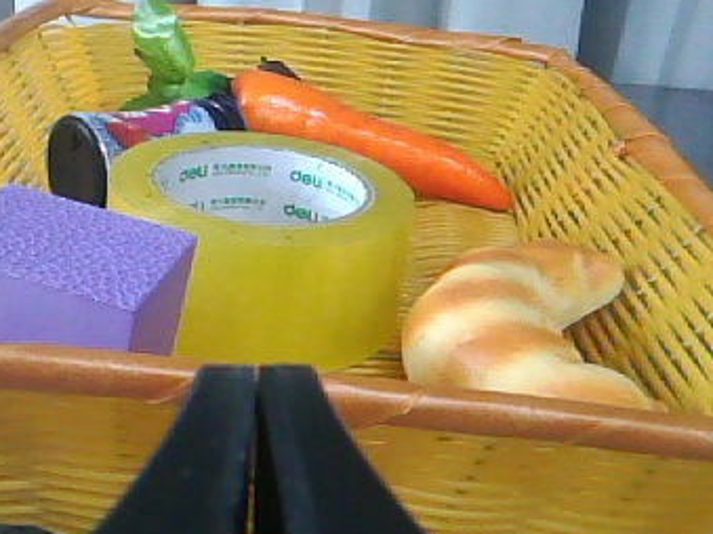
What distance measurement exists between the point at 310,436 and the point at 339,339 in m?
0.25

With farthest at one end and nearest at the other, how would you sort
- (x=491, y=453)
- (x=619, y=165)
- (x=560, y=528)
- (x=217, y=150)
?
1. (x=619, y=165)
2. (x=217, y=150)
3. (x=560, y=528)
4. (x=491, y=453)

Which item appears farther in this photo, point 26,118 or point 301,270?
point 26,118

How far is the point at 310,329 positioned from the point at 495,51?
272mm

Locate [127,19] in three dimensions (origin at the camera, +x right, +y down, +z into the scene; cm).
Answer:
(-12.3, -13.3, 54.1)

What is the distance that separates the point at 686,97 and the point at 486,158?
26.0 cm

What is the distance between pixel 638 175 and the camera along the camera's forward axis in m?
0.41

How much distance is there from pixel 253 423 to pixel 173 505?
0.052ft

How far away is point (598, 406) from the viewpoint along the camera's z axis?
0.23 meters

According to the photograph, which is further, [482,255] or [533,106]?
[533,106]

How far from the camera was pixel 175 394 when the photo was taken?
8.77 inches

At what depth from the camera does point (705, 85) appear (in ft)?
2.54

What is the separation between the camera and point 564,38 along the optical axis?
74.9 centimetres

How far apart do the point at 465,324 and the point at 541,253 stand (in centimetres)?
6.4

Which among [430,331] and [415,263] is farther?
[415,263]

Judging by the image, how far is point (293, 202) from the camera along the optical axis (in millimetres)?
405

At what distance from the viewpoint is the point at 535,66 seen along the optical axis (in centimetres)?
55.1

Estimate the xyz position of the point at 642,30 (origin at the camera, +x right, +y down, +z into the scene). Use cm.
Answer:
(20.5, -17.1, 76.2)

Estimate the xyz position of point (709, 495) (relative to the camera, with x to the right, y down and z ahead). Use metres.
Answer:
(0.078, 0.050, 0.245)

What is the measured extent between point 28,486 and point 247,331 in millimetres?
89

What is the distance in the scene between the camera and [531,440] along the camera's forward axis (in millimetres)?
224

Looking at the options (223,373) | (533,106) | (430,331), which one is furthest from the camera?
(533,106)

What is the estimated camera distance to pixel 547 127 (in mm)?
519
